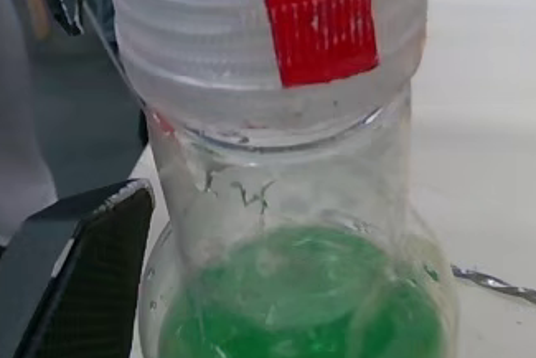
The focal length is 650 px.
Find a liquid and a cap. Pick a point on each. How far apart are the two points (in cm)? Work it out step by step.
Liquid: at (300, 357), depth: about 10.6 cm
Cap: at (195, 27), depth: about 6.5 cm
Gap across the image: about 4.8 cm
Depth gap = 10.6 - 6.5 = 4.1 cm
Distance = sqrt(gap across the image^2 + depth gap^2) = sqrt(4.8^2 + 4.1^2) = 6.3 cm
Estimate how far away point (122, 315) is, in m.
0.084
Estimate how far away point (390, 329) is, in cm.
10.9
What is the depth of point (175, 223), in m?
0.103
